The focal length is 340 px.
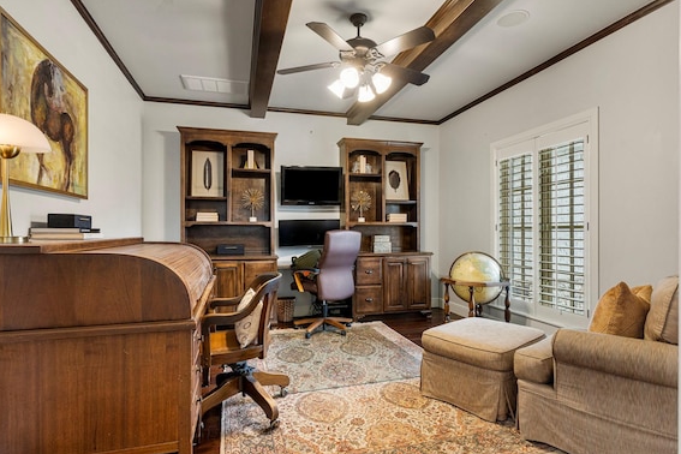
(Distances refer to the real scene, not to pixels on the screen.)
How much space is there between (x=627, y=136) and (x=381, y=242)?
2.77 metres

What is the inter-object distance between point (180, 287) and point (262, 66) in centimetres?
229

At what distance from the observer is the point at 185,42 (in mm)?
2961

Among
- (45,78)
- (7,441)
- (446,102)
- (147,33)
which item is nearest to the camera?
(7,441)

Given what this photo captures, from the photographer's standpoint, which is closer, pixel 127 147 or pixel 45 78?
pixel 45 78

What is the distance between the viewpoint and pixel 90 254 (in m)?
1.28

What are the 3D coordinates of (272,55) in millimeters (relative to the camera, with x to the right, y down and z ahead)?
(-552, -1386, 2803)

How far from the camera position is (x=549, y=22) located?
2.63 metres

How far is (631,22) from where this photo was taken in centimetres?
253

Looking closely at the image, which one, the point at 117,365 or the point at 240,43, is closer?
the point at 117,365

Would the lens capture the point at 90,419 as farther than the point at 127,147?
No

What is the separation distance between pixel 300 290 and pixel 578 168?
2.96 meters

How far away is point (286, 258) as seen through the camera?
4.54 meters

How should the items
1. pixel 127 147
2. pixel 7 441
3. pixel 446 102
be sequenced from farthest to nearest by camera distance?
pixel 446 102 → pixel 127 147 → pixel 7 441

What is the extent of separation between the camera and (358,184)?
16.0ft

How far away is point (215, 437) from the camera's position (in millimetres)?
1869

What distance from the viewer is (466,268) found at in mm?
3523

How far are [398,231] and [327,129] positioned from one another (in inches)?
70.6

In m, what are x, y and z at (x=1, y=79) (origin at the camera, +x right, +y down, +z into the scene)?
(-1.55, -0.67, 1.60)

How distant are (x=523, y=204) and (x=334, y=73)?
2403mm

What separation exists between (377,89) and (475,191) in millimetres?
2099

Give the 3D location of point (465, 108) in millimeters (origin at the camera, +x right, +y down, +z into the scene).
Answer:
(1643, -1547, 4472)

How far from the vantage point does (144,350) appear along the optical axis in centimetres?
136
